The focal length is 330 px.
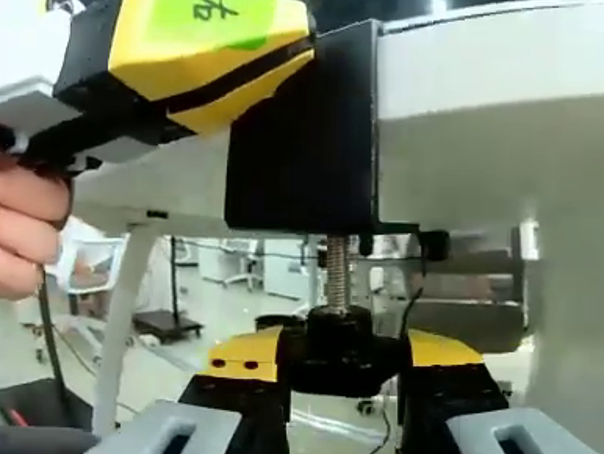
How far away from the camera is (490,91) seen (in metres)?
0.060

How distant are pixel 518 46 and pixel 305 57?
52 millimetres

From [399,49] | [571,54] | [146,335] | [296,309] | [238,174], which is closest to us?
[571,54]

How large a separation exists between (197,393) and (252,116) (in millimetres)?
77

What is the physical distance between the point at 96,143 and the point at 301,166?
70 millimetres

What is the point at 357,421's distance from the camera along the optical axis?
41.06 inches

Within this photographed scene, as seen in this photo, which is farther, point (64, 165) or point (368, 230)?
point (64, 165)

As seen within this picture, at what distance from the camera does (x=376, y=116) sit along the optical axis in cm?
7.5

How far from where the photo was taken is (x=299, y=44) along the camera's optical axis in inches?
2.65

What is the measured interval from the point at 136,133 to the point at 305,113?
53 millimetres

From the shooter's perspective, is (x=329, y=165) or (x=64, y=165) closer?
(x=329, y=165)

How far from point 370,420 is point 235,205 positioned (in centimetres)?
121.3

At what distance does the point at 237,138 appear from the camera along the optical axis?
0.095 m

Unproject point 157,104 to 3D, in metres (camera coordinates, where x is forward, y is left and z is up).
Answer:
(0.073, 0.037, 0.029)

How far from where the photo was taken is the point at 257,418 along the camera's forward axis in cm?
6.7

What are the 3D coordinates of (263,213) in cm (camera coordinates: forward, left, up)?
(9.2, 1.1, 0.4)

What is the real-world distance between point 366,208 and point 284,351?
0.178 ft

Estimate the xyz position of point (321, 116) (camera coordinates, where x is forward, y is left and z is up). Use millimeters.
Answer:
(80, -5, 28)

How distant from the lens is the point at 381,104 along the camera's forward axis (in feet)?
0.247

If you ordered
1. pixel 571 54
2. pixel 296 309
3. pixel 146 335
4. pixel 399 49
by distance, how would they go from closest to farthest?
pixel 571 54 → pixel 399 49 → pixel 146 335 → pixel 296 309

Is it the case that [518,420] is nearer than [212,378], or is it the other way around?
[518,420]

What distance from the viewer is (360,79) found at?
0.074m

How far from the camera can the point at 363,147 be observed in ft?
0.248
